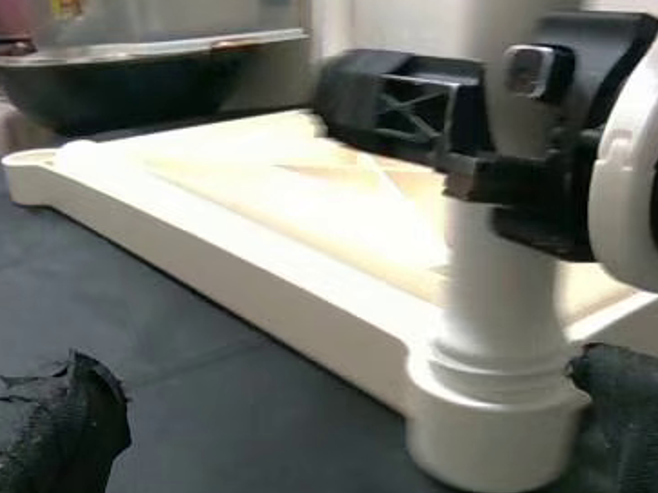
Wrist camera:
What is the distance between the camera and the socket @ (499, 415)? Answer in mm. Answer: roughly 228 millimetres
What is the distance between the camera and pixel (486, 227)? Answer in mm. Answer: roughly 214 millimetres
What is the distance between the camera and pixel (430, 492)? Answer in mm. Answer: roughly 247 millimetres
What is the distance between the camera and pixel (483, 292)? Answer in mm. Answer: roughly 224 millimetres
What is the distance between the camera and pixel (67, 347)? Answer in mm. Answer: roughly 354 millimetres
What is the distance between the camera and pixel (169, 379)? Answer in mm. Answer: roughly 322 millimetres
